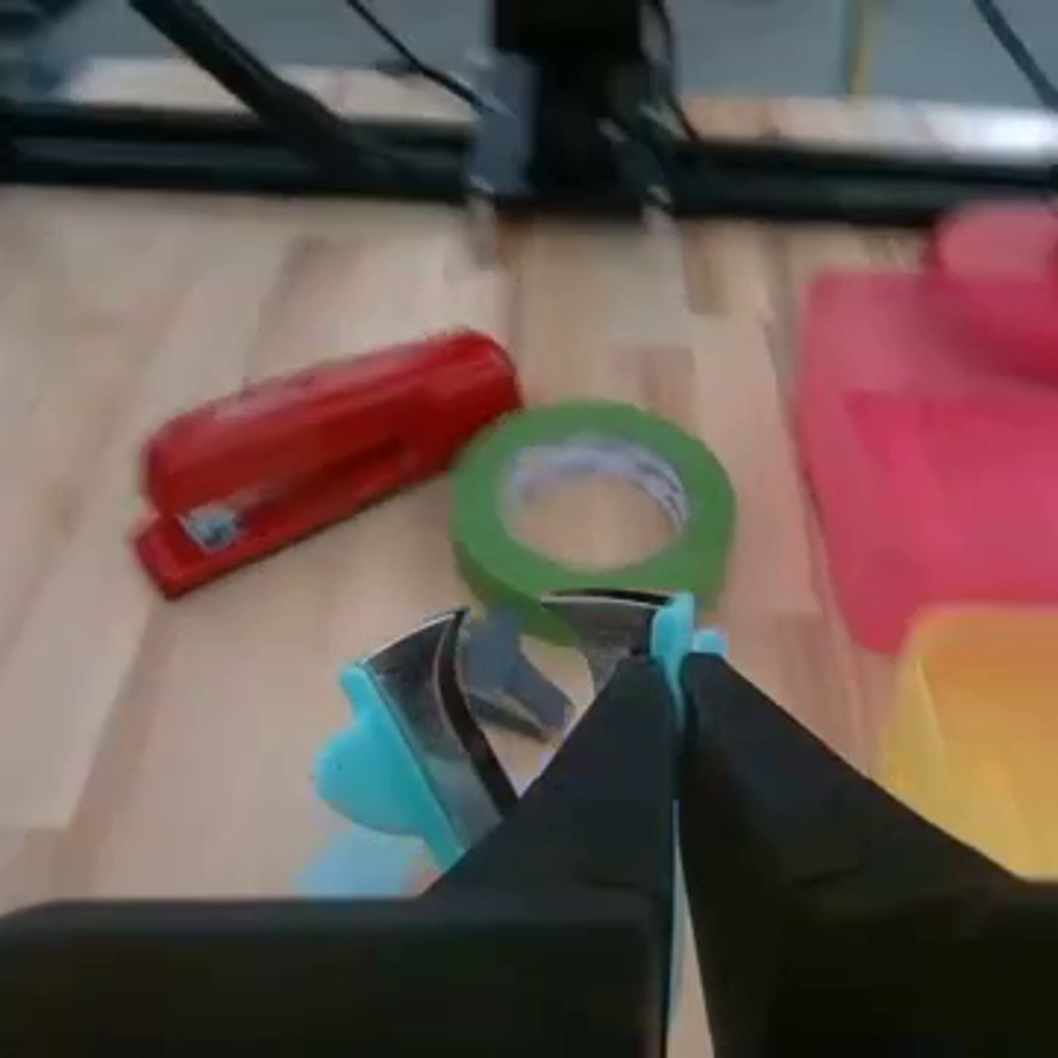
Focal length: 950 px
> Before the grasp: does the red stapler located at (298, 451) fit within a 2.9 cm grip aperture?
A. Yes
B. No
B. No
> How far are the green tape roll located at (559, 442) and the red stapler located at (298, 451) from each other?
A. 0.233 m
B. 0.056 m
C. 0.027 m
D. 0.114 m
D. 0.114 m
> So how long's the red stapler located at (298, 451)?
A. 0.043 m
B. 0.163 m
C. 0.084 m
B. 0.163 m
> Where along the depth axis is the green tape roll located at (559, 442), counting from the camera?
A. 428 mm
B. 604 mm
A. 428 mm
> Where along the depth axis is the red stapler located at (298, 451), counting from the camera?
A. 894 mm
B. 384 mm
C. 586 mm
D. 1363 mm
B. 384 mm
